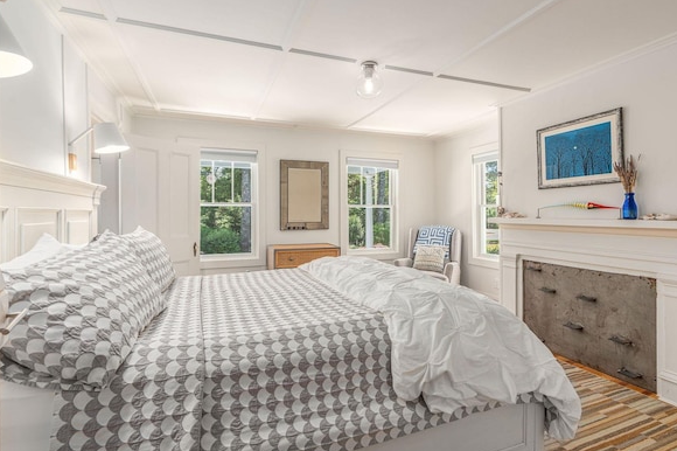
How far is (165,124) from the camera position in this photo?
4289 millimetres

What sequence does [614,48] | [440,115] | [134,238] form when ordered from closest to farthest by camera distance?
[134,238] → [614,48] → [440,115]

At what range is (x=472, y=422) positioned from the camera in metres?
1.57

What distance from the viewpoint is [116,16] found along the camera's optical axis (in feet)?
7.21

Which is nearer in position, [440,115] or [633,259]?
[633,259]

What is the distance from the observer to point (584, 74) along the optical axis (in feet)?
9.49

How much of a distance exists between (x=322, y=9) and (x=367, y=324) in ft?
5.94

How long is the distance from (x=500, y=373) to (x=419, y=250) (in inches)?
138

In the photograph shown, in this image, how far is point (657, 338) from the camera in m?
2.39

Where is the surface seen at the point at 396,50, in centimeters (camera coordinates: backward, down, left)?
(-257, -129, -43)

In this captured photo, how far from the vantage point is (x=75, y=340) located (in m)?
1.06

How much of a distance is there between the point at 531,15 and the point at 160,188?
3.51 metres

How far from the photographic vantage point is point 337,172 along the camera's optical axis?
5044 millimetres

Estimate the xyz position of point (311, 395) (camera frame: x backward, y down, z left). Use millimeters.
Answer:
(-1349, 641, 102)

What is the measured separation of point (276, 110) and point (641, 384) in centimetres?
411

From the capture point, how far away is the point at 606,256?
272cm

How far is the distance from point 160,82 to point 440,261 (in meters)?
3.79

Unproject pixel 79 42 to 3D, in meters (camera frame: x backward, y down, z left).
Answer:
(-2.53, -1.29, 1.83)

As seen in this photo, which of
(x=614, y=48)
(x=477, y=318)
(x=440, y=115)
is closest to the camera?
(x=477, y=318)

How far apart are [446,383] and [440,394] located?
47 millimetres

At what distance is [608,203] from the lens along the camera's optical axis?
2763 millimetres

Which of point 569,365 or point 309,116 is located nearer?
point 569,365

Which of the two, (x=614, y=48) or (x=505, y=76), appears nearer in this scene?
(x=614, y=48)
